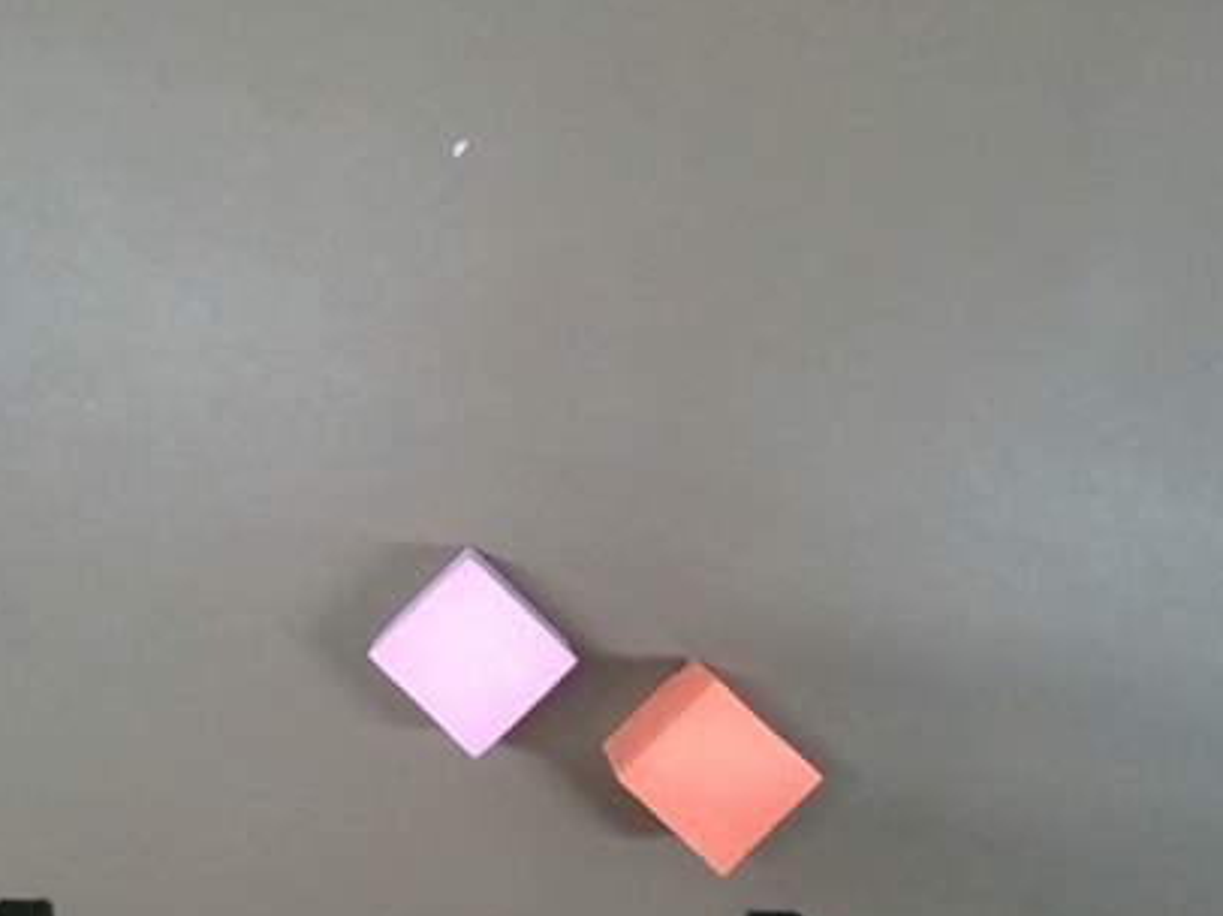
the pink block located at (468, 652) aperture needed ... 7 centimetres
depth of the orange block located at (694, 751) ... 49 centimetres
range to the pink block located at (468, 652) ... 48 centimetres
